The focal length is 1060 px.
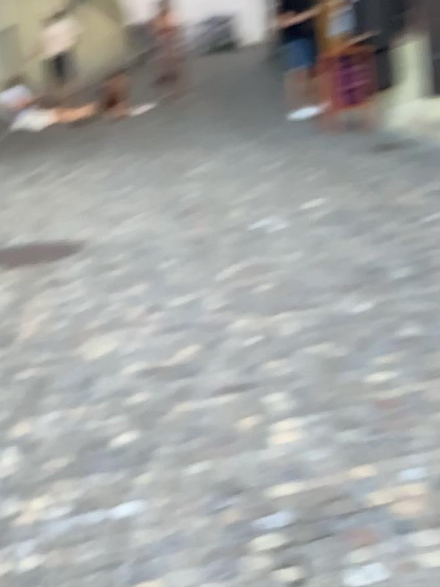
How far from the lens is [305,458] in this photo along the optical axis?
3.39 meters

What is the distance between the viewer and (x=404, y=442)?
3416 millimetres

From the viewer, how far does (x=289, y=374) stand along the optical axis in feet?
13.9

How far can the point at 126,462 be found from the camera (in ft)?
11.5

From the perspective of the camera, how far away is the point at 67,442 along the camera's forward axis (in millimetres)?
3758

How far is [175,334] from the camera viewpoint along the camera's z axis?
4.97 m
